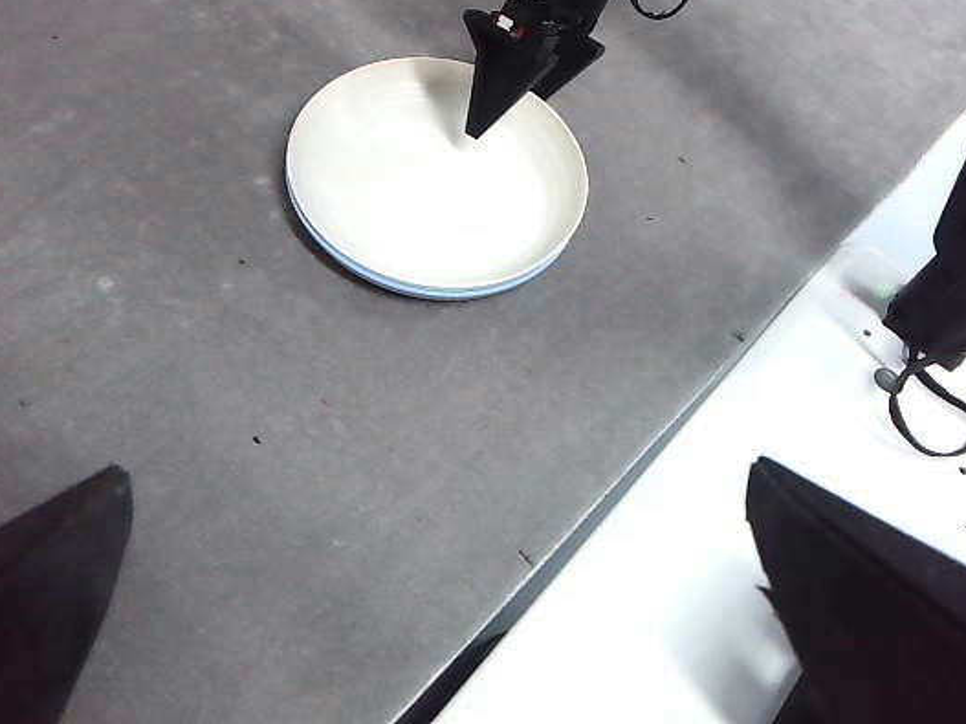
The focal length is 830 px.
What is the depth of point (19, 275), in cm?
48.8
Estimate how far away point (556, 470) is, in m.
0.475
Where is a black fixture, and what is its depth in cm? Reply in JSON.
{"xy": [959, 264], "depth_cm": 50.0}
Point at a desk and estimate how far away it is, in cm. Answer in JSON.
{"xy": [61, 120], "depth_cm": 56.1}
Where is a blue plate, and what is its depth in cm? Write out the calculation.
Pixel: (393, 285)
Edge pixels: (296, 115), (567, 244)
Size in pixels = sqrt((567 - 296)**2 + (244 - 115)**2) = 300 px
True size ~ 20.1 cm
Depth = focal length * true size / size in pixels = 830 * 20.1 / 300 = 55.6 cm
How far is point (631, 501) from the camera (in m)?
0.474
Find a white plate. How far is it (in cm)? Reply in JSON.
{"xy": [411, 184], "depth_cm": 56.5}
